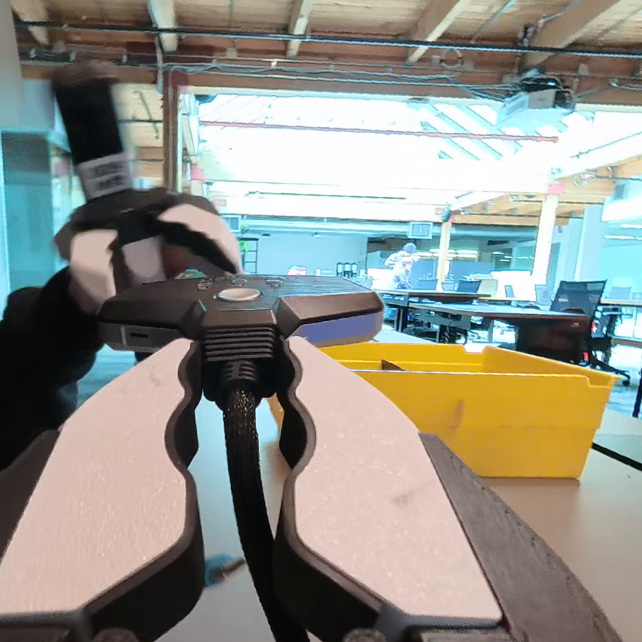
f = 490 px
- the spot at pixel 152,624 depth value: 6.4 cm.
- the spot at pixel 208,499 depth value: 36.6 cm.
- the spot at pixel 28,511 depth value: 6.7 cm.
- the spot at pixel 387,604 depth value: 6.3 cm.
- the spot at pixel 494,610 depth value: 6.4 cm.
